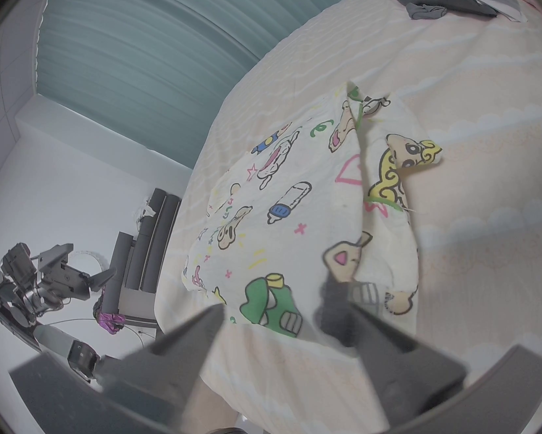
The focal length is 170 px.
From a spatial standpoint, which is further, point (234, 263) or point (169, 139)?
point (169, 139)

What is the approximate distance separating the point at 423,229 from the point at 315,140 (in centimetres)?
10.2

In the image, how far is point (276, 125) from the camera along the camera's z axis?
29.3 cm

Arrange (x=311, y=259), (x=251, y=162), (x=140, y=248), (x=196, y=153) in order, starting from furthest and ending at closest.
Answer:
1. (x=196, y=153)
2. (x=140, y=248)
3. (x=251, y=162)
4. (x=311, y=259)

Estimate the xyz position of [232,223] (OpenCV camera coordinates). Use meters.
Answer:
(-0.036, 0.006, 0.158)

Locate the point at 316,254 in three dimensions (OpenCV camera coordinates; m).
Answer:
(0.024, 0.020, 0.087)

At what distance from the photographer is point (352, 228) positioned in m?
0.080

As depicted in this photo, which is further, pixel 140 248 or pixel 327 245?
pixel 140 248

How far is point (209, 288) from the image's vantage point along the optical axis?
0.146 meters

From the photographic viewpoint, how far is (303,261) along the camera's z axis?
0.092 meters

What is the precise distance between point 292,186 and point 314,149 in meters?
0.034

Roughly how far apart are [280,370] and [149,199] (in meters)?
2.304

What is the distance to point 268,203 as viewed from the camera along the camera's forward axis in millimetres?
133

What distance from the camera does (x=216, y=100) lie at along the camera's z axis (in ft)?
4.419

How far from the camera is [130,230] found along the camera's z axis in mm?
1662

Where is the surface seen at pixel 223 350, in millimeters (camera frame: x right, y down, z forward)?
(-63, 173, 181)

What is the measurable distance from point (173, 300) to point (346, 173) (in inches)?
18.94

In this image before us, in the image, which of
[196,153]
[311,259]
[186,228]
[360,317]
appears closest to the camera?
[360,317]

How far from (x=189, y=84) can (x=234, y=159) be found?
4.777ft

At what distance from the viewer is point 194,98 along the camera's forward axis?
1.315 m

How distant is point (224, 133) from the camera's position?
57.6 centimetres

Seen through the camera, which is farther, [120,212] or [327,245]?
[120,212]

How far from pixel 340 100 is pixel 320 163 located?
60mm
